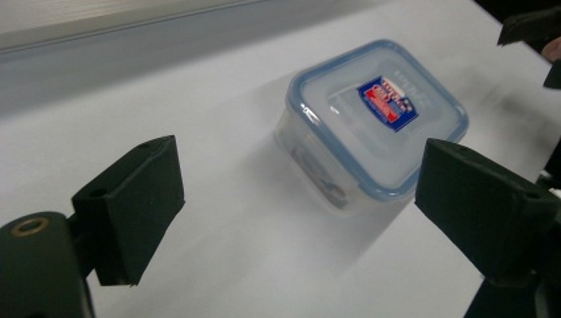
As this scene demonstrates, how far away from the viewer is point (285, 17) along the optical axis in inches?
10.88

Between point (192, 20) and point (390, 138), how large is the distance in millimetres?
182

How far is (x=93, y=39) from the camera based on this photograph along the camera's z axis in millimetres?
193

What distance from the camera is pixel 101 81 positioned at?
18.0 centimetres

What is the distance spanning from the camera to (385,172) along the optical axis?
15.4cm

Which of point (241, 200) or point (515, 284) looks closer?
point (515, 284)

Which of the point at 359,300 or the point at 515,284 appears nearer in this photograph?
the point at 515,284

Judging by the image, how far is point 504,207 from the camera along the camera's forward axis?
0.068 m

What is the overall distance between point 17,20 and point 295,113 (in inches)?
6.83

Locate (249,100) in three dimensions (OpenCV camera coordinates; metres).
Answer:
(-0.023, -0.044, 0.214)

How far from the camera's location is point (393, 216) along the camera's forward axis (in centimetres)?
20.7

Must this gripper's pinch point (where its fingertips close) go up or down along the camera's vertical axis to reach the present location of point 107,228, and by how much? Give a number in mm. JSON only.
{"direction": "down", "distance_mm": 20}

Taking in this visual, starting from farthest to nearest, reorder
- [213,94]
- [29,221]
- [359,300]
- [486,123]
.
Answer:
1. [486,123]
2. [213,94]
3. [359,300]
4. [29,221]

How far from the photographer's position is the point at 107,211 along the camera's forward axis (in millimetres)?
64

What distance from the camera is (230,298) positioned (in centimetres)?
14.6

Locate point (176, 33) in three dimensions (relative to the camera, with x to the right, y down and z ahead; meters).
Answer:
(-0.080, -0.097, 0.221)

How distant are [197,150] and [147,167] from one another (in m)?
0.103

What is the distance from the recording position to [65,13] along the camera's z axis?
18.2cm

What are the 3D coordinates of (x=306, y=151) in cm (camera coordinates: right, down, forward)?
(1.6, -0.5, 17.6)

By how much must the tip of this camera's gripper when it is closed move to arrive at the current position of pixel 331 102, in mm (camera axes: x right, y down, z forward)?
(24, -28, 57)

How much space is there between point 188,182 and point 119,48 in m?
0.110

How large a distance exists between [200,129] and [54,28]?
4.21 inches

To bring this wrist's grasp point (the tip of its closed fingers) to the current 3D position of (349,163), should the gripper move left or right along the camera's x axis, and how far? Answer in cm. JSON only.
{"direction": "right", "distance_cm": 3.1}

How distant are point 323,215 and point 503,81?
346 mm

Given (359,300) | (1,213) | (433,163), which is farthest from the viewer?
(359,300)

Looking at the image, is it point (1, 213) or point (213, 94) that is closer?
point (1, 213)

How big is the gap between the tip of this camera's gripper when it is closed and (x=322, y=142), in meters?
0.049
